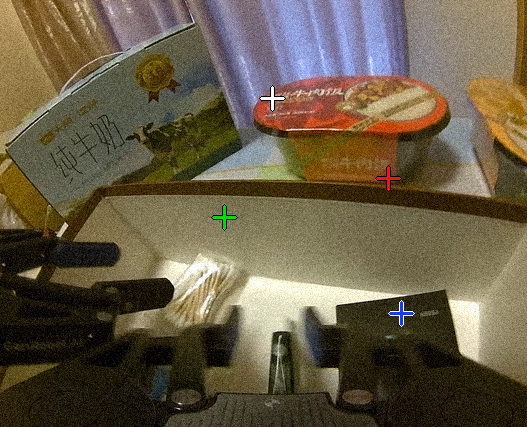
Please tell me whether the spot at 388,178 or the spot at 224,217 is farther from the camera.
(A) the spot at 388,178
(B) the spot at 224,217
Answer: (A) the spot at 388,178
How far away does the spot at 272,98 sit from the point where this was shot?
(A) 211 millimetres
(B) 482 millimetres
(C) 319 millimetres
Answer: (C) 319 millimetres
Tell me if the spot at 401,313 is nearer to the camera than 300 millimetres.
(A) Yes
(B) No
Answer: (A) Yes
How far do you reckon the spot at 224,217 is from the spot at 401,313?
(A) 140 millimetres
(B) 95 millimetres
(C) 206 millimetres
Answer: (A) 140 millimetres
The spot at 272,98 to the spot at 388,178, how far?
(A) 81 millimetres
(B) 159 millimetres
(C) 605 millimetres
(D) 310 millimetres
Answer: (B) 159 millimetres
